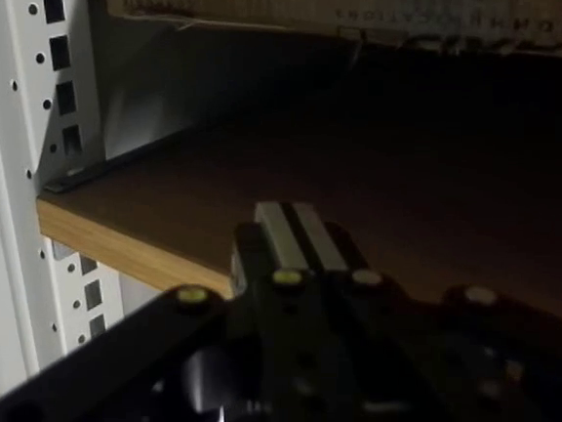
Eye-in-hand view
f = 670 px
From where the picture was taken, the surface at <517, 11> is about 22.6 cm away.
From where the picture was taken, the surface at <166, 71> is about 38.9 cm away.
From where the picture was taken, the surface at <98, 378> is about 9.8 cm away.
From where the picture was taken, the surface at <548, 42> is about 22.5 cm away.
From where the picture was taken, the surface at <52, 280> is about 37.1 cm away.
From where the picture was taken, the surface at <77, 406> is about 9.2 cm away.
